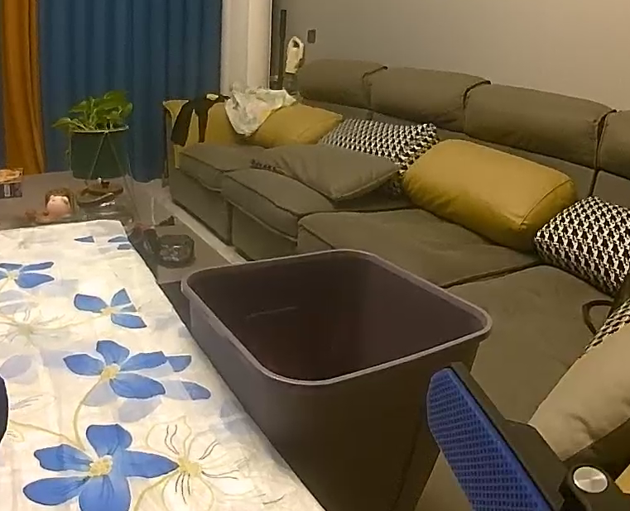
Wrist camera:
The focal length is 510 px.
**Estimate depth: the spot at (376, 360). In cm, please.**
roughly 59.2 centimetres

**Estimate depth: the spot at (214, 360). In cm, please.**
roughly 44.7 centimetres

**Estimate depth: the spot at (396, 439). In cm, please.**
roughly 42.0 centimetres

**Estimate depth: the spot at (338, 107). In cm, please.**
roughly 280.0 centimetres

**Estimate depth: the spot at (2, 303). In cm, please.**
roughly 49.8 centimetres

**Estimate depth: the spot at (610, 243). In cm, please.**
roughly 128.7 centimetres

